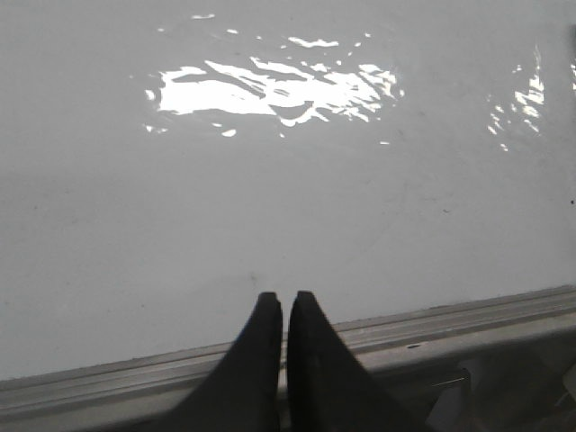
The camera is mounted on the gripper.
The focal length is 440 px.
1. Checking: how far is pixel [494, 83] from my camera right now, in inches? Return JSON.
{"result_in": 9.1}
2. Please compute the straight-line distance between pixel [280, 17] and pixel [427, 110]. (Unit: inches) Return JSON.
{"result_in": 3.3}
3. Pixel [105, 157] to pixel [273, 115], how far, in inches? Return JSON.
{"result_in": 2.9}
